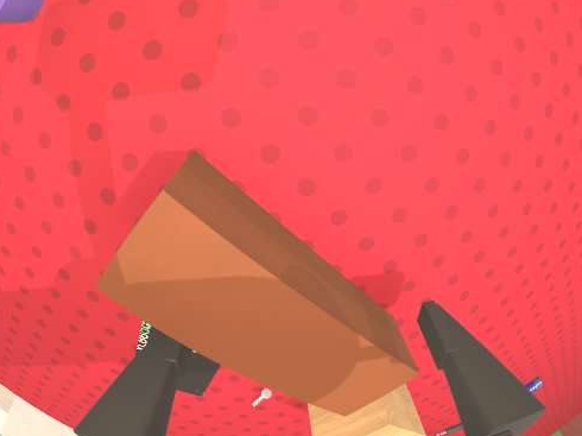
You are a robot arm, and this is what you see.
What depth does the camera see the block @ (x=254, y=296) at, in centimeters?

It's roughly 9.8 centimeters from the lens.

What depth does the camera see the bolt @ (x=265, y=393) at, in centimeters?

It's roughly 18.9 centimeters from the lens.

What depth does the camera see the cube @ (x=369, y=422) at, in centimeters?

It's roughly 14.7 centimeters from the lens.

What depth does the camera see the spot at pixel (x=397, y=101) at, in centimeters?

It's roughly 11.4 centimeters from the lens.

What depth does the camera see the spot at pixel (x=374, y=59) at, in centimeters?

It's roughly 10.6 centimeters from the lens.

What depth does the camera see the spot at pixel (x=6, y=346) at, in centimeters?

It's roughly 16.7 centimeters from the lens.

